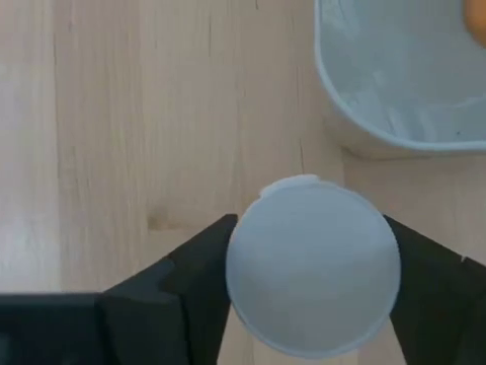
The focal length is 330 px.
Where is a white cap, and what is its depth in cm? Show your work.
Pixel: (314, 260)
Edges: (232, 235), (393, 304)
Span in pixels = sqrt((393 - 232)^2 + (304 - 235)^2) = 175 px
True span ≈ 4.2 cm
Distance from the camera = focal length * true span / span in pixels = 330 * 4.2 / 175 = 7.9 cm
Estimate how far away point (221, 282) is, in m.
0.09
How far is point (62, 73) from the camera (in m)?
0.17
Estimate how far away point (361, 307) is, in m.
0.08
